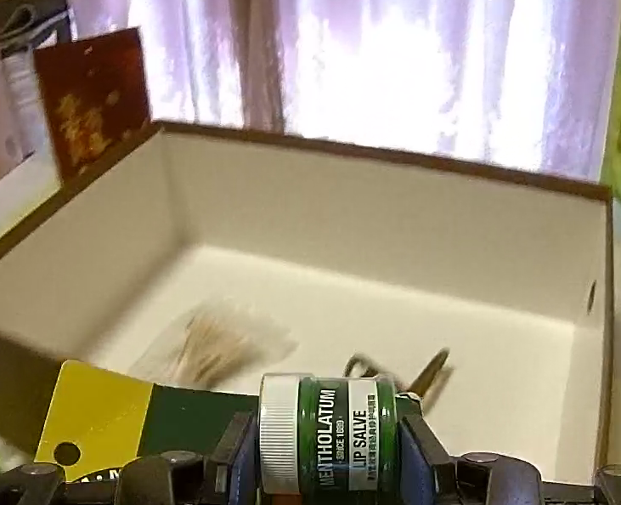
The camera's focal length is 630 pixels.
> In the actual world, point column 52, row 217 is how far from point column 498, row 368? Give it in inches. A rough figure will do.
12 inches.
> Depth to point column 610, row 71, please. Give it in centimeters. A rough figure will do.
127 centimeters.
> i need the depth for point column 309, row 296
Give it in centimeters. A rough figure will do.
48 centimeters.
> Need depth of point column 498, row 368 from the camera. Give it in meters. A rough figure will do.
0.41 meters.
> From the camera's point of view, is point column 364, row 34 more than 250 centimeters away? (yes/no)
No.
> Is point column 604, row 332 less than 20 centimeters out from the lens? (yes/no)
No.
